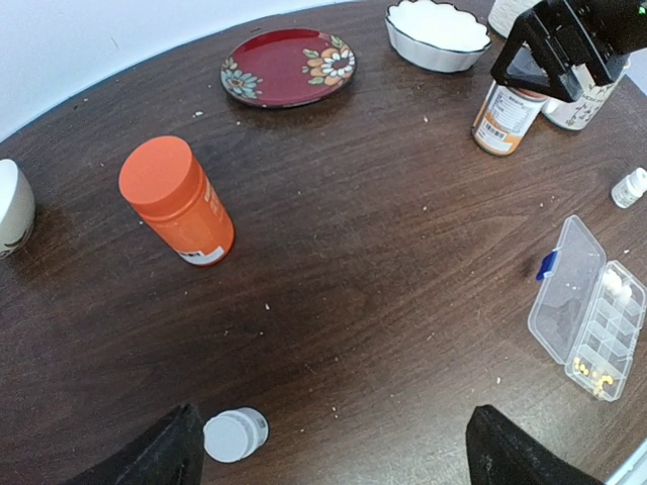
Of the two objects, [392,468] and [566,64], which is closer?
[566,64]

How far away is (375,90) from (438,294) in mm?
239

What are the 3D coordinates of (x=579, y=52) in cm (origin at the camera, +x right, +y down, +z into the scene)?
(15.6, -12.7, 15.0)

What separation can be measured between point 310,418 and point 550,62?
0.979 feet

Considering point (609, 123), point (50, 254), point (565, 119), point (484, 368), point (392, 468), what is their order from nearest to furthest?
1. point (392, 468)
2. point (484, 368)
3. point (50, 254)
4. point (565, 119)
5. point (609, 123)

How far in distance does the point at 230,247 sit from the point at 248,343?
0.083 meters

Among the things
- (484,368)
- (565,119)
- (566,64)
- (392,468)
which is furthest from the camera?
(565,119)

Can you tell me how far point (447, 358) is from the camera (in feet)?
0.811

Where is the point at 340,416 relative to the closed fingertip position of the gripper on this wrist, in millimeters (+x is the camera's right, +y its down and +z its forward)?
(4, 67, 138)

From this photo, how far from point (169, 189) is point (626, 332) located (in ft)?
1.301

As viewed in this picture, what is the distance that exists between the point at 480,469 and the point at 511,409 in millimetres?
190

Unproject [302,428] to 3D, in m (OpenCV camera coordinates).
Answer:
(-0.022, 0.129, 0.227)

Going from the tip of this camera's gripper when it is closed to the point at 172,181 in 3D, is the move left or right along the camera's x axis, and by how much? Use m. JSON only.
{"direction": "left", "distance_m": 0.095}

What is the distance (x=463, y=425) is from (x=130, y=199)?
0.920 feet

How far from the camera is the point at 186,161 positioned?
187 mm

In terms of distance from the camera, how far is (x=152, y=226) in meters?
0.206

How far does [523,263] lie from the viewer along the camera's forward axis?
0.277m

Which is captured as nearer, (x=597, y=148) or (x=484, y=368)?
(x=484, y=368)

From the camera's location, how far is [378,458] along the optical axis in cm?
21.9

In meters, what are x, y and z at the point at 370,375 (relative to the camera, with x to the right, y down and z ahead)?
(0.028, 0.091, 0.243)

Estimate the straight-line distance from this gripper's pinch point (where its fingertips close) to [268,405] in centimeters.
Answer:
16.1

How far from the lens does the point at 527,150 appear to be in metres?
0.328

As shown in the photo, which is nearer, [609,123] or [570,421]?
[570,421]

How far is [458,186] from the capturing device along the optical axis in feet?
1.006

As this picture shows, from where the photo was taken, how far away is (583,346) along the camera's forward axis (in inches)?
9.37

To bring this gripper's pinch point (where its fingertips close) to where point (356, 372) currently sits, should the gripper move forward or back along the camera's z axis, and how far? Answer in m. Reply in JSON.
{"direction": "forward", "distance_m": 0.151}

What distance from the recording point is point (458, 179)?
310 mm
